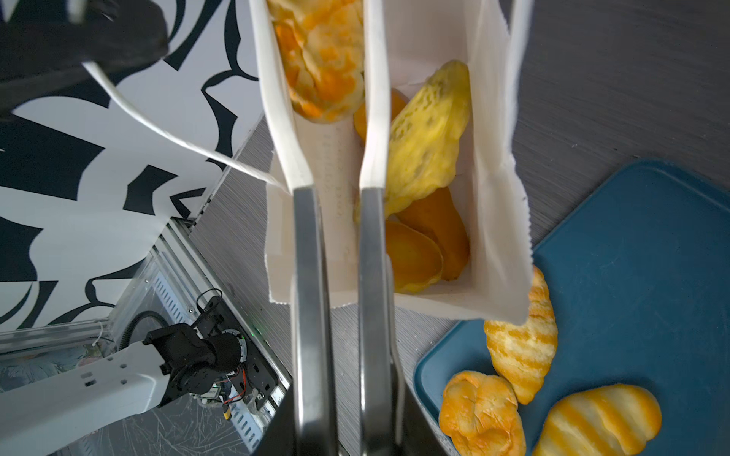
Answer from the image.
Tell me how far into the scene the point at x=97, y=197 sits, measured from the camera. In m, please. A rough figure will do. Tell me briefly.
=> It's roughly 0.45 m from the lens.
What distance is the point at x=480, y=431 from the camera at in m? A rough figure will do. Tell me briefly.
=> I'd say 0.28 m.
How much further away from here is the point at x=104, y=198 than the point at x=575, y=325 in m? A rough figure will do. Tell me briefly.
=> by 0.17 m
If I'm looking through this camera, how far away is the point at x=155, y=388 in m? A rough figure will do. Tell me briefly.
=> I'd say 0.30 m.
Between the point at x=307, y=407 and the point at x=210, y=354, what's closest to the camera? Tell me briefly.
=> I'd say the point at x=307, y=407.
